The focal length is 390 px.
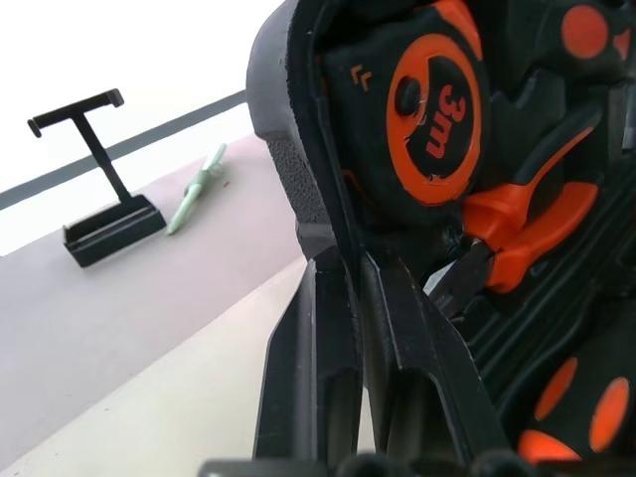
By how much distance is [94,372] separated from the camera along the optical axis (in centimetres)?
24.5

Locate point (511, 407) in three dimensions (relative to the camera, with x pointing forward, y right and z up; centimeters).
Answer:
(13.1, 6.5, -5.6)

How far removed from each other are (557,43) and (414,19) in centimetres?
7.9

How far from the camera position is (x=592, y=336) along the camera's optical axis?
0.150m

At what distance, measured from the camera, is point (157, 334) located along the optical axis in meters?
0.259

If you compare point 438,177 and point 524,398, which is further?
point 524,398

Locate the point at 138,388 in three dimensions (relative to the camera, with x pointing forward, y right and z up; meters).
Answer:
(0.222, -0.102, -0.084)

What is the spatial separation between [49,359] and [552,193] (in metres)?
0.320

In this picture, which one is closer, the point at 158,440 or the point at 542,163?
the point at 542,163

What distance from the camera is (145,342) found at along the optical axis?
0.838 ft

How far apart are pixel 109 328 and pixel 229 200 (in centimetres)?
18.1

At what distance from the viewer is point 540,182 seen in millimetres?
153

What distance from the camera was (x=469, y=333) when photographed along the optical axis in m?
0.140

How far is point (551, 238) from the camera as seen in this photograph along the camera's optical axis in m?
0.155

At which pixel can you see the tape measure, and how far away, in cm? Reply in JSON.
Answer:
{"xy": [427, 110], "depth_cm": 10.4}

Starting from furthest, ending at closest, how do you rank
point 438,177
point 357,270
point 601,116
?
point 601,116
point 438,177
point 357,270

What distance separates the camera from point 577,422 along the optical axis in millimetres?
124

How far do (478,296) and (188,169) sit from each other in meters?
0.457
